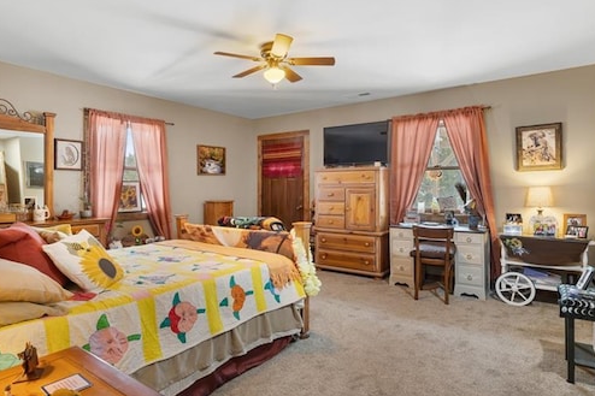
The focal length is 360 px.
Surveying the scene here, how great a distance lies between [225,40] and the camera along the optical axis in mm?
3216

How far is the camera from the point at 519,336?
3.19 meters

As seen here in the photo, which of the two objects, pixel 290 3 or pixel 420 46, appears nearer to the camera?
pixel 290 3

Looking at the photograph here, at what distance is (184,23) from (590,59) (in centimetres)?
419

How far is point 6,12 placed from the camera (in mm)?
2655

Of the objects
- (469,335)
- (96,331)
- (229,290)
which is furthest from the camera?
(469,335)

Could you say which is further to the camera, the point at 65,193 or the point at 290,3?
the point at 65,193

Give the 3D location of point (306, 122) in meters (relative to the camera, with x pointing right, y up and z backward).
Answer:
(0.14, 1.33, -6.24)

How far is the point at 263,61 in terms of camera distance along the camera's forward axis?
351 cm

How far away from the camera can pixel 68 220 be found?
398cm

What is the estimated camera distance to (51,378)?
3.58 feet

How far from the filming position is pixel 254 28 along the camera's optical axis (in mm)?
2984

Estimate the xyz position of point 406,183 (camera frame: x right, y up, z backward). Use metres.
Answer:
(1.55, 0.21, -5.22)

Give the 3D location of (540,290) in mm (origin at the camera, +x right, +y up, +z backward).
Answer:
(2867, -1097, -4422)

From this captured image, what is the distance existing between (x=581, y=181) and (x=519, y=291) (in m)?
1.44

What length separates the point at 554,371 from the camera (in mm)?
2596

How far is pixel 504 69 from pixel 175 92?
414 cm

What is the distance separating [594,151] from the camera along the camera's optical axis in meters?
4.14

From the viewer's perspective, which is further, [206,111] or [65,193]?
[206,111]

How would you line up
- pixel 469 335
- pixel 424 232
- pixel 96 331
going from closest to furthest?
pixel 96 331, pixel 469 335, pixel 424 232

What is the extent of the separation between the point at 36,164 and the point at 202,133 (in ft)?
8.32

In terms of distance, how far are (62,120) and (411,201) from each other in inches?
184

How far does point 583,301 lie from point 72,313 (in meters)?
2.98
